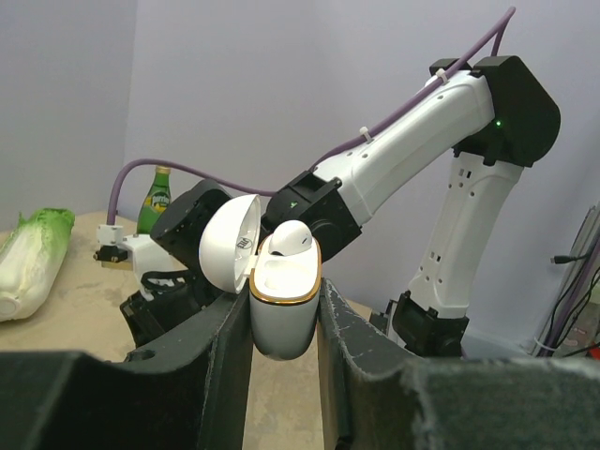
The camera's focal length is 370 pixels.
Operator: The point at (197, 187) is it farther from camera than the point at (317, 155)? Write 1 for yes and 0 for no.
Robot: 0
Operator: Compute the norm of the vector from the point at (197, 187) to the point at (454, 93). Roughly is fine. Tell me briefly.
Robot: Roughly 25 cm.
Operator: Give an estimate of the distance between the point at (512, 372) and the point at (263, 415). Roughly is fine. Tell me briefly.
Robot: roughly 45 cm
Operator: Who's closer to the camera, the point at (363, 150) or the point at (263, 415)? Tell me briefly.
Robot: It's the point at (363, 150).
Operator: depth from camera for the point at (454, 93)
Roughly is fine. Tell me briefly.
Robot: Its depth is about 33 cm.
